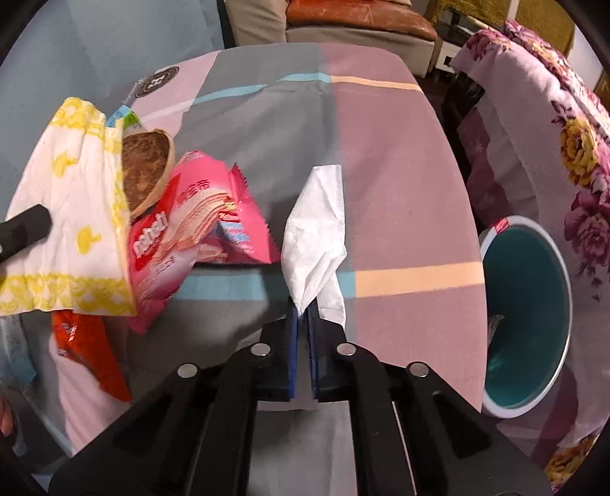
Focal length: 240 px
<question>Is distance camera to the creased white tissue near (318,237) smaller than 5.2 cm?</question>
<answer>No</answer>
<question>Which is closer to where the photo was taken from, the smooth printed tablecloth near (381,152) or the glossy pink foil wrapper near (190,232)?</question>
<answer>The glossy pink foil wrapper</answer>
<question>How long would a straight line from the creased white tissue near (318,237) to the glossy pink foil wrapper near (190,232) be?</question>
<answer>6.4 cm</answer>
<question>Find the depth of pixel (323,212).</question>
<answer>11.9 cm</answer>
